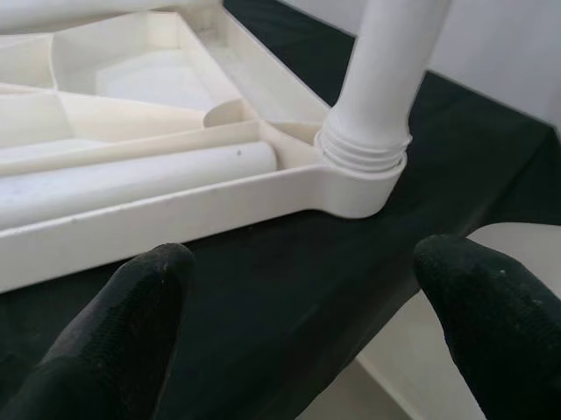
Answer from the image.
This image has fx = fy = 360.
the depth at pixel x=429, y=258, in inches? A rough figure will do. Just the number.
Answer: 3
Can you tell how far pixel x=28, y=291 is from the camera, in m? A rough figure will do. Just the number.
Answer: 0.16
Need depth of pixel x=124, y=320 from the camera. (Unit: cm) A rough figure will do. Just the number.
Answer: 7
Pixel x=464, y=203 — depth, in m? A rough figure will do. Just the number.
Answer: 0.25
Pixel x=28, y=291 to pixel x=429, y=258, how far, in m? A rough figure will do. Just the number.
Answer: 0.17
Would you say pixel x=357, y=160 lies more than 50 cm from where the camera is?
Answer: nope
